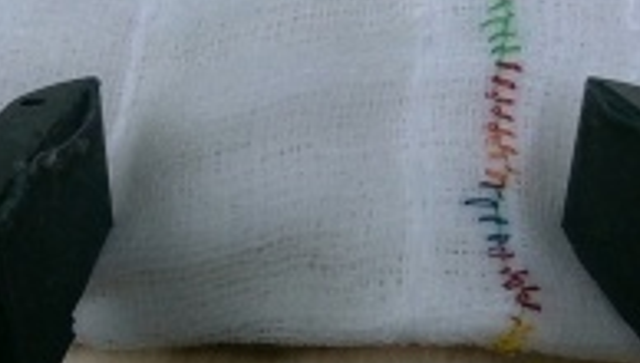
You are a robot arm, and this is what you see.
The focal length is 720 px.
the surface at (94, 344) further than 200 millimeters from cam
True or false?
false
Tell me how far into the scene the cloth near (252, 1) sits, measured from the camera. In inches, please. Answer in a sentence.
The camera sees the cloth near (252, 1) at a depth of 4.4 inches.
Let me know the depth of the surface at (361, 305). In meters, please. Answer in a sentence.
The camera sees the surface at (361, 305) at a depth of 0.103 meters.
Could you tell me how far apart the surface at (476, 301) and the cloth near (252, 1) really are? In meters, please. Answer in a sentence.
The estimated distance from the cloth near (252, 1) to the surface at (476, 301) is 0.056 meters.
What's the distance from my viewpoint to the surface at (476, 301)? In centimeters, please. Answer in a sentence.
From where the picture was taken, the surface at (476, 301) is about 9.5 centimeters away.
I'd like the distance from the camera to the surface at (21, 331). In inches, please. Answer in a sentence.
The camera sees the surface at (21, 331) at a depth of 2.8 inches.
